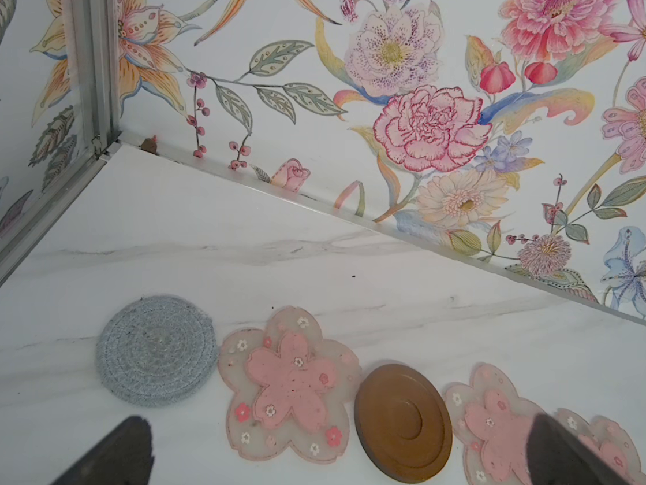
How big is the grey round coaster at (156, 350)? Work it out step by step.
True span ≈ 10.6 cm
Edges: (146, 297), (164, 405)
Span in pixels = √((164 − 146)² + (405 − 297)²) = 109 px
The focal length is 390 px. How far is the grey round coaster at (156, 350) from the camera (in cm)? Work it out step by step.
Depth = focal length × true span / span in pixels = 390 × 10.6 / 109 = 37.9 cm
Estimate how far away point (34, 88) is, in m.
0.433
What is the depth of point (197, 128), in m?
0.575
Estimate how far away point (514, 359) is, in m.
0.533
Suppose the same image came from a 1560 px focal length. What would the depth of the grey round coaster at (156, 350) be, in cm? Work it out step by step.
Depth = focal length × true span / span in pixels = 1560 × 10.6 / 109 = 151.7 cm
